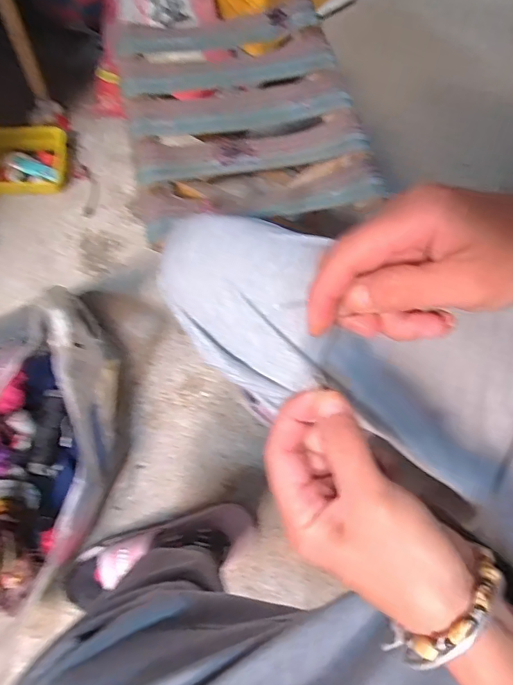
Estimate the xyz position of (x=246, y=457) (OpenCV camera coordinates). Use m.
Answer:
(-0.014, 0.168, 0.731)

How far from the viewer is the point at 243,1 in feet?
2.73

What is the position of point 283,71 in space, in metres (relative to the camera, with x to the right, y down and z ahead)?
(0.032, -0.319, 0.566)

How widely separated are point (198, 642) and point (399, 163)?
88.7cm

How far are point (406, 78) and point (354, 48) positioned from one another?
0.383ft

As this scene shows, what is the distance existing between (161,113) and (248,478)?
0.50 m

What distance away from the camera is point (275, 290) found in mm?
382

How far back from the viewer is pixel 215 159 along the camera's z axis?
1.792 feet

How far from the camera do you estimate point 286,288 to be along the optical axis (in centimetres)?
38.1

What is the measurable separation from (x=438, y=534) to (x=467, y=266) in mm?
117

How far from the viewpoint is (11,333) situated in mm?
662

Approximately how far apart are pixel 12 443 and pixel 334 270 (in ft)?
1.88

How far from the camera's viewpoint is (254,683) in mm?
281

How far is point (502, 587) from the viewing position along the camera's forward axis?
22.4 centimetres

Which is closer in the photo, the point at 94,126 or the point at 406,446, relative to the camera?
the point at 406,446

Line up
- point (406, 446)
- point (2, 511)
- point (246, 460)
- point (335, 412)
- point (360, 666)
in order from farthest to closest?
point (246, 460), point (2, 511), point (406, 446), point (360, 666), point (335, 412)

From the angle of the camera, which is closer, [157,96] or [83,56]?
[157,96]

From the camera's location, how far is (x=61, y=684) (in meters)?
0.27

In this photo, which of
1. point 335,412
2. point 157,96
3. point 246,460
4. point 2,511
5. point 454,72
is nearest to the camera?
point 335,412

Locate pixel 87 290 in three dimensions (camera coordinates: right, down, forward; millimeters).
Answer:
(-277, -86, 802)

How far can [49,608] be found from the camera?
67.1 cm

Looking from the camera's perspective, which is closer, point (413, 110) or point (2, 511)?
point (2, 511)

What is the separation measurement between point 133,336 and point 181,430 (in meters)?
0.17
